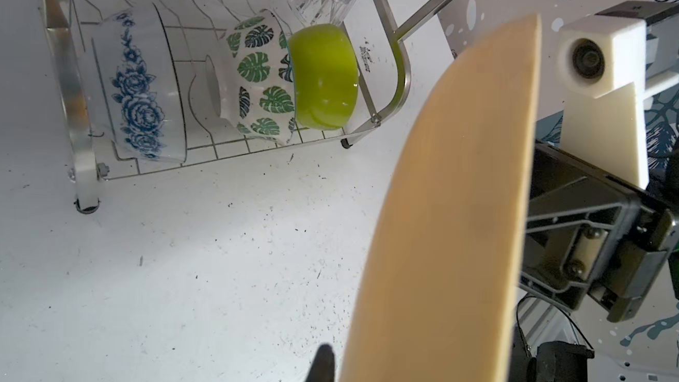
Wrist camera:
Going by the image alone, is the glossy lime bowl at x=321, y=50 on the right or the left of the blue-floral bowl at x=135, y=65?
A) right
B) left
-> A
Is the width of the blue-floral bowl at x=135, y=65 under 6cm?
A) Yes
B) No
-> A
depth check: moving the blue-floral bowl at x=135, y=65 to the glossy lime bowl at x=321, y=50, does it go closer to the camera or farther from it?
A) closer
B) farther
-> B
